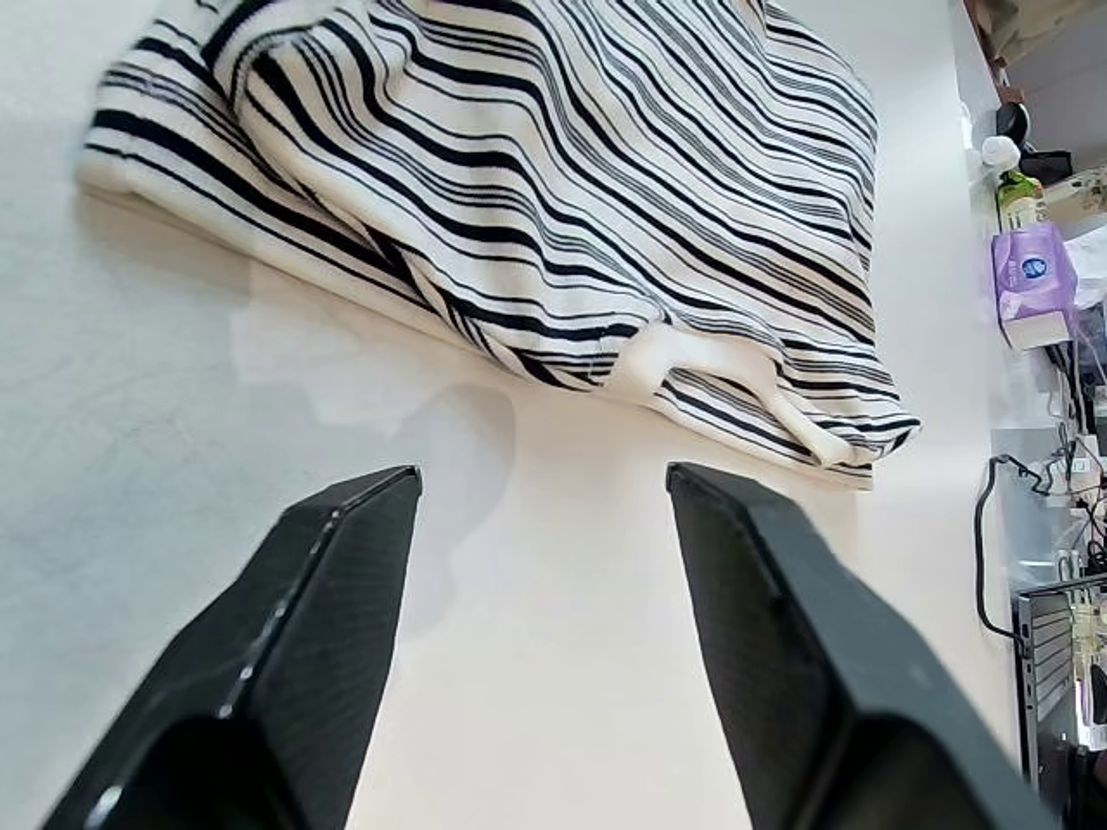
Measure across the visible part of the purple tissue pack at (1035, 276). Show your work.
Actual size ≈ 14.4 cm
Edge pixels: (1030, 226), (1042, 344)
Size in pixels = √((1042 − 1030)² + (344 − 226)²) = 119 px
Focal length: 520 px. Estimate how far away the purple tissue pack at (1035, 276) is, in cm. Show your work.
Distance from the camera = focal length × actual size / size in pixels = 520 × 14.4 / 119 = 62.9 cm
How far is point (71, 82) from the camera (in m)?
0.10
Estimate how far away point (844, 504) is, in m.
0.28
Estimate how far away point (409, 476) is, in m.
0.10
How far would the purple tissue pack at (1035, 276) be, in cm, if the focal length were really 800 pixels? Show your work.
Distance from the camera = focal length × actual size / size in pixels = 800 × 14.4 / 119 = 96.8 cm
